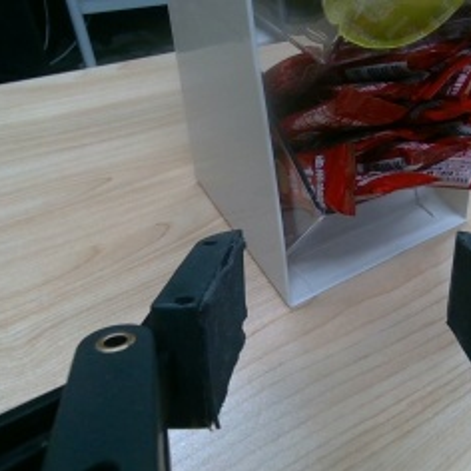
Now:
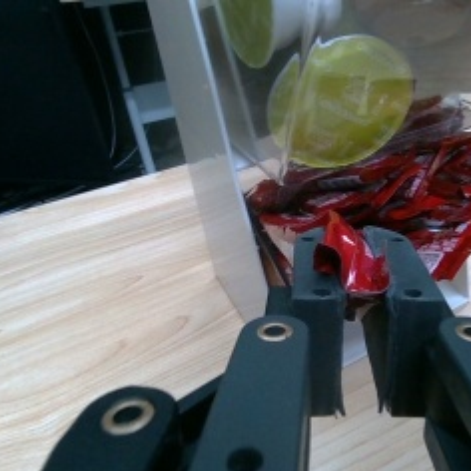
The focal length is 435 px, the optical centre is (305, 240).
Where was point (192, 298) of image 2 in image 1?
[172, 204]
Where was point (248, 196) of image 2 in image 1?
[269, 76]
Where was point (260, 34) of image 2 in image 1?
out of view
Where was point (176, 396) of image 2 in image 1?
hidden
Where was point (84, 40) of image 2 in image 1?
out of view
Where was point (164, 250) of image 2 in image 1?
[135, 150]
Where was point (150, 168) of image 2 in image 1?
[93, 68]
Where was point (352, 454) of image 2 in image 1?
[355, 366]
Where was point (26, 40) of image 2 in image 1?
out of view
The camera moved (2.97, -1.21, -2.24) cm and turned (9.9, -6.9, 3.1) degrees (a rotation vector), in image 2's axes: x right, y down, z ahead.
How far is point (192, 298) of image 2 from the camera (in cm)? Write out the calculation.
In image 1: (172, 204)
Lens distortion: small
With the camera's turn undone = (172, 204) rotated by (-9.9, 6.9, -3.1) degrees = (228, 285)
Shift in x = 228 − 192 = 36 px
Pixels from centre = 228 − 305 = -77 px
Depth = (focal length × move right − pixels from centre × move ahead) / shift = (435 × 2.97 − (-77) × (-2.24)) / 36 = (1291.95 − 172.48) / 36 = 1119.47 / 36 = 31.1 cm
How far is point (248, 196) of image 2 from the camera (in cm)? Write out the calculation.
In image 1: (269, 76)
Lens distortion: small
With the camera's turn undone = (269, 76) rotated by (-9.9, 6.9, -3.1) degrees = (316, 158)
Shift in x = 316 − 248 = 68 px
Pixels from centre = 316 − 305 = 11 px
Depth = (focal length × move right − pixels from centre × move ahead) / shift = (435 × 2.97 − 11 × (-2.24)) / 68 = (1291.95 − (-24.64)) / 68 = 1316.59 / 68 = 19.4 cm
